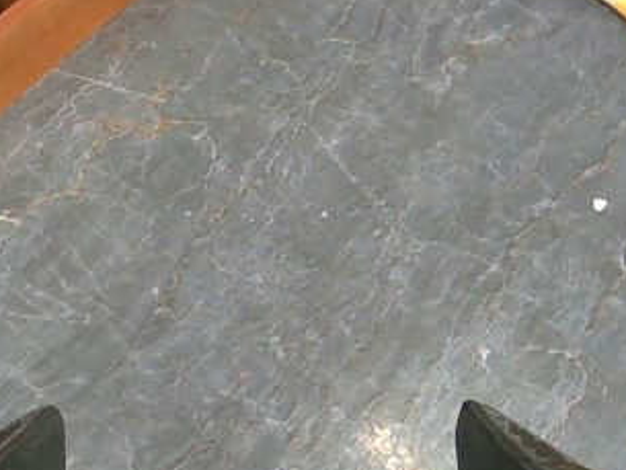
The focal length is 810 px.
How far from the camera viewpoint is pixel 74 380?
334 millimetres

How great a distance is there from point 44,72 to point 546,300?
25.8 cm

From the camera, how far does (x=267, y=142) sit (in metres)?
0.39

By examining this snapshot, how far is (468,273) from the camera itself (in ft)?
1.24

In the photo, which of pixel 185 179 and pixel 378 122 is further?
pixel 378 122

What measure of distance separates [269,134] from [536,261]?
139 millimetres

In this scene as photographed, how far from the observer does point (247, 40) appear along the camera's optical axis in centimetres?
40.4

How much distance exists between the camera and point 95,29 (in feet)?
1.28

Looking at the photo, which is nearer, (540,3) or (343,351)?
(343,351)

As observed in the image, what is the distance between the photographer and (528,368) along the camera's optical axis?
0.37m

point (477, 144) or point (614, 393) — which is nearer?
point (614, 393)

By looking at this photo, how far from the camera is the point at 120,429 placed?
330 mm

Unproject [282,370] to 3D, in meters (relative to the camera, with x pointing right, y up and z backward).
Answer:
(-0.014, -0.060, -0.349)

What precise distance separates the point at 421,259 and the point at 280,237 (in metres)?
0.07

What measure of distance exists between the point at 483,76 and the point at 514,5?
47mm

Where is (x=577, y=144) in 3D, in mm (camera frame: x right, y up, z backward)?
(130, 44, -411)

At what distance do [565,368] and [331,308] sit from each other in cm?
11.1

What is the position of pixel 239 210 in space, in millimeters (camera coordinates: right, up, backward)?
(-34, 11, -372)

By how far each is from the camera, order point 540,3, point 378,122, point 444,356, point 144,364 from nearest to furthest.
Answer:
point 144,364 → point 444,356 → point 378,122 → point 540,3

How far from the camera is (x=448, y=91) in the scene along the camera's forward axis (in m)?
0.41

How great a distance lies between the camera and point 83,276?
0.35m

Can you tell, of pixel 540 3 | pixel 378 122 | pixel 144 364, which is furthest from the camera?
pixel 540 3

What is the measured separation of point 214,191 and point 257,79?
0.206 ft
